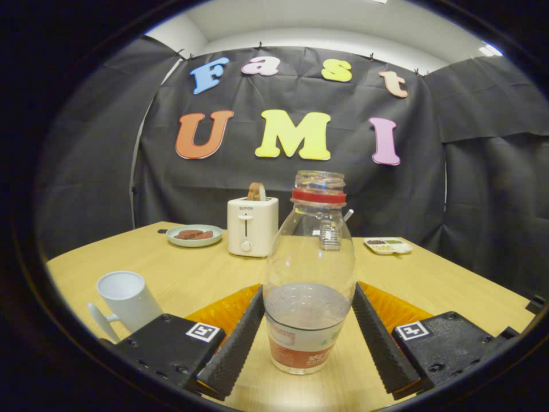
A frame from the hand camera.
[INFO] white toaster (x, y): x=251, y=225
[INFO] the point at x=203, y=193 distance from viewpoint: 33.8 inches
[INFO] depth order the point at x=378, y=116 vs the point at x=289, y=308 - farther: the point at x=378, y=116
